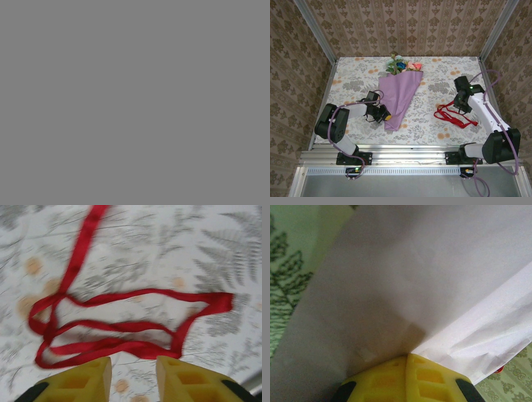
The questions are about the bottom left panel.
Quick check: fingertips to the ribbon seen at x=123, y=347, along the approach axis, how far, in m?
0.101 metres
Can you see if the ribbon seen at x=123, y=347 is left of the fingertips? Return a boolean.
true
